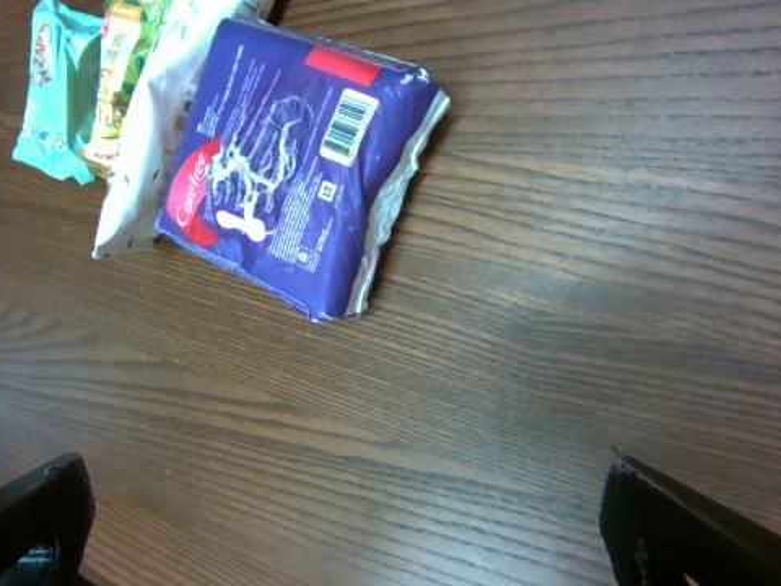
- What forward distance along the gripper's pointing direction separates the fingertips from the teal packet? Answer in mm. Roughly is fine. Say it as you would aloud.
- three hundred twenty-six millimetres
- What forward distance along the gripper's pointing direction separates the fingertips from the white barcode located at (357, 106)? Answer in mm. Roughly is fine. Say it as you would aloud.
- one hundred eighty-two millimetres
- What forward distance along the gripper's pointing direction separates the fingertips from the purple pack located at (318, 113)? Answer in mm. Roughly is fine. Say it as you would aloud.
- one hundred eighty-nine millimetres
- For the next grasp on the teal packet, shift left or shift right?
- left
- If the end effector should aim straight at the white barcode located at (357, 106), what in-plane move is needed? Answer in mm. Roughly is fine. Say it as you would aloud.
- right: five millimetres; up: forty-eight millimetres
